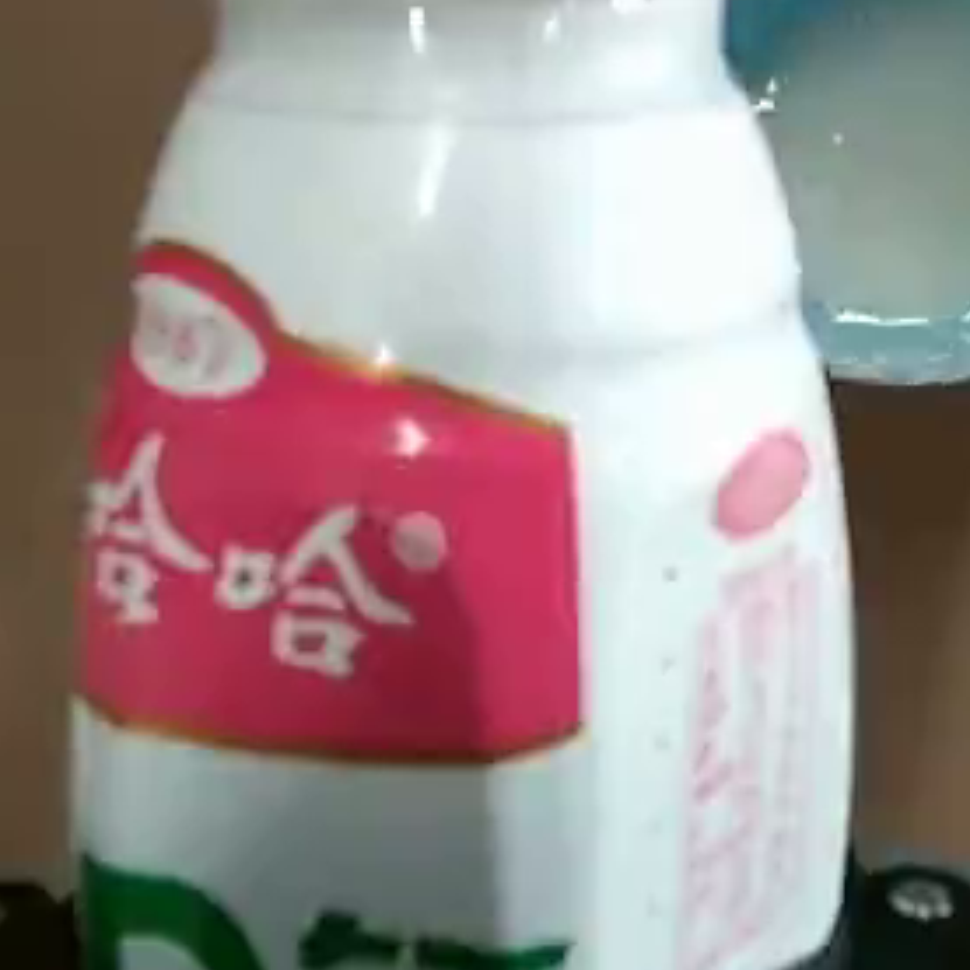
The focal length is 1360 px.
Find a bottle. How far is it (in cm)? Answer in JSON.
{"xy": [470, 705], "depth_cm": 7.9}
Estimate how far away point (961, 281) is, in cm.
20.9
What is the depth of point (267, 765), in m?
0.08
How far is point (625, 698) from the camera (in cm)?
8.2
